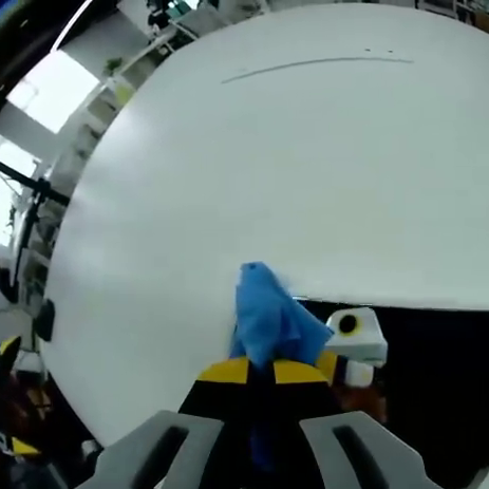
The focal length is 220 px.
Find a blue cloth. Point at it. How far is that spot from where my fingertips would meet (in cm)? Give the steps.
Where the fingertips would meet: pixel (268, 348), depth ≈ 12.8 cm
Blue cloth: pixel (276, 327), depth ≈ 10.3 cm
Ahead = object depth - fingertip depth = 10.3 - 12.8 = -2.5 cm
Right of the fingertips ≈ 0.1 cm
Down from the fingertips ≈ -2.2 cm
Straight-line distance = √(ahead² + right² + down²) = √((-2.5)² + 0.1² + (-2.2)²) = 3.3 cm
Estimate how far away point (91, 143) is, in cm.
319.4
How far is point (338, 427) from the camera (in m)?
0.05
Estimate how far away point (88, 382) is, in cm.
21.2
